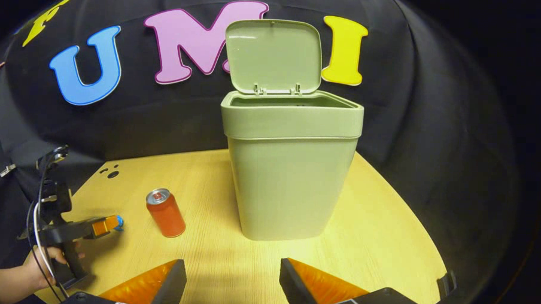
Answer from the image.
Which one is farther, camera-wise: the spot at pixel (x=132, y=187) or the plastic bin at (x=292, y=164)?
Answer: spot at pixel (x=132, y=187)
Work out how far the spot at pixel (x=248, y=206) is from the camera's viewpoint. (in metres) Just the number.
Answer: 0.296
How far back from the lens is the spot at pixel (x=237, y=176)? (in metres) Just the number.
Answer: 0.277
Looking at this photo, what's the depth of the spot at pixel (x=146, y=144)? (in metres) Just the number.
Answer: 0.615
The spot at pixel (x=215, y=216) is how far from the camera? (in metres) Just the number.
Answer: 0.401
What's the camera depth reading for the spot at pixel (x=335, y=252)? (in metres) Just the number.
Answer: 0.310
If you measured straight from the spot at pixel (x=146, y=144) to the plastic bin at (x=292, y=164) with a ruler, what would you get? (in metres) Just the number.
Answer: 0.608
